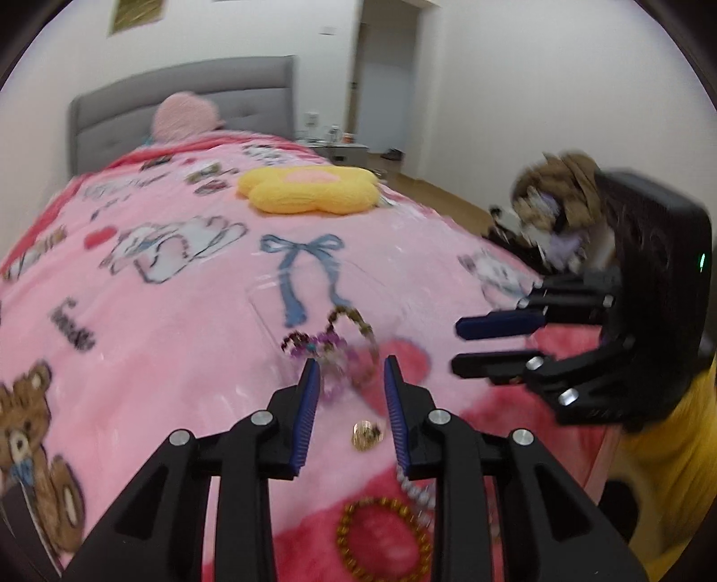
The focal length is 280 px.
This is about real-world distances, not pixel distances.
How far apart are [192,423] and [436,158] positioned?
278.8 cm

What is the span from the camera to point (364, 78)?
2827 millimetres

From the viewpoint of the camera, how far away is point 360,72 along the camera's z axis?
2.751 meters

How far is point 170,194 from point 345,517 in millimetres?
750

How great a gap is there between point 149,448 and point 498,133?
95.72 inches

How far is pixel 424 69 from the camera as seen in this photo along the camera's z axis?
74.56 inches

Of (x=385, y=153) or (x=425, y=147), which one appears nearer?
(x=425, y=147)

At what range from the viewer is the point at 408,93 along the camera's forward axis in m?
3.047

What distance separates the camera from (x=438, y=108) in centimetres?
205.3

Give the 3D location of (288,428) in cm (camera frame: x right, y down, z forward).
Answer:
(-2.1, 4.0, 7.8)

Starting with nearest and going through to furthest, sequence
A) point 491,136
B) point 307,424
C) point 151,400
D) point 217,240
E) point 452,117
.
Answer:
1. point 307,424
2. point 151,400
3. point 217,240
4. point 491,136
5. point 452,117

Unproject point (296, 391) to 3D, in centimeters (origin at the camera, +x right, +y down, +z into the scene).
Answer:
(-2.2, 3.4, 9.8)

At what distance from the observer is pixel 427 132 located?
2260mm

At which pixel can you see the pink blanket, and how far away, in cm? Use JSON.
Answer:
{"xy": [188, 340], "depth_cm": 22.4}

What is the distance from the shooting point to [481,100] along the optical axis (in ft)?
5.351

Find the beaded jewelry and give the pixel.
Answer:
(334, 347)

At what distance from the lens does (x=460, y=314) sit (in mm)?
291

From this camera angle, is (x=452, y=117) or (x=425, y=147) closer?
(x=452, y=117)

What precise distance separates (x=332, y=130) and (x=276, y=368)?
74.35 inches
